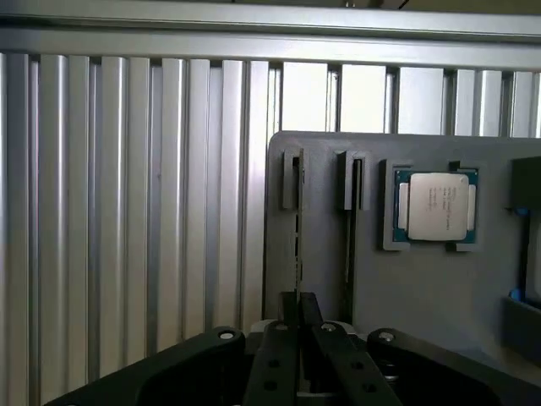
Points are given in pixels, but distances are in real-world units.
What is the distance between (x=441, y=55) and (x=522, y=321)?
18.1cm

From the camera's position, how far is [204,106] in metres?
0.22

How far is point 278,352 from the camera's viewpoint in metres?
0.09

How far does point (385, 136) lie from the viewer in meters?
0.22

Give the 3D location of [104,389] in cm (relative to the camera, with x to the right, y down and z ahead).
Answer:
(-3.7, 4.1, 7.4)

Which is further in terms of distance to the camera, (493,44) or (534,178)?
(493,44)

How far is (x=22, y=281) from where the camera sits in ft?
0.73

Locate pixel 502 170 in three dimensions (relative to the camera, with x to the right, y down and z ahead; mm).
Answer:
(154, -24, 218)

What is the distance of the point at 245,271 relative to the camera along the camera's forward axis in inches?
8.85

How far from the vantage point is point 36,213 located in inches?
8.80

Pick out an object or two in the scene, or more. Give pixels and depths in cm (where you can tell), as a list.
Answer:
- ram (297, 241)
- processor chip (437, 205): 20.5 cm
- grey holder tray (423, 292): 22.0 cm

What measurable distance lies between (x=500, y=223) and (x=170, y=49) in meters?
0.25

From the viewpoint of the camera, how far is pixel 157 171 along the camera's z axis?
22.5 cm

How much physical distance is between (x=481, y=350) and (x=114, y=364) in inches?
9.77

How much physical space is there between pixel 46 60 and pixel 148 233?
0.438 ft

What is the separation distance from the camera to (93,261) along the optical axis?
225mm

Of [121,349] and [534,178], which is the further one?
[121,349]
